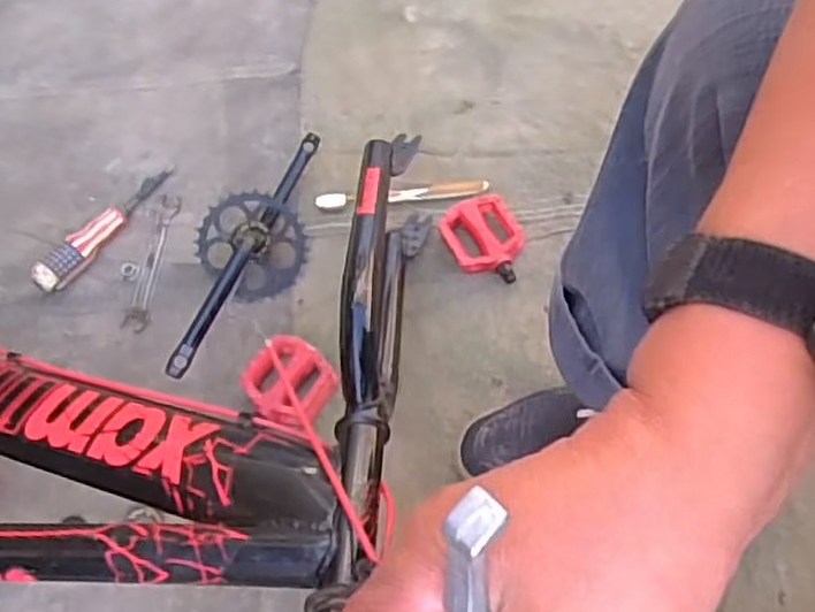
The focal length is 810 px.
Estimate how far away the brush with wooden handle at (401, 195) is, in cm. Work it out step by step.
Edge pixels: (313, 203), (489, 188)
Real size across the view ~ 18.7 cm
Apparent size = sqrt((489 - 313)**2 + (203 - 188)**2) = 177 px
Distance = focal length * real size / apparent size = 810 * 18.7 / 177 = 85.6 cm
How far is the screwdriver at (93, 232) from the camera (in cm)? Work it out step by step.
Edge pixels: (37, 286), (173, 170)
Real size across the view ~ 18.8 cm
Apparent size = sqrt((173 - 37)**2 + (286 - 170)**2) = 179 px
Distance = focal length * real size / apparent size = 810 * 18.8 / 179 = 85.1 cm
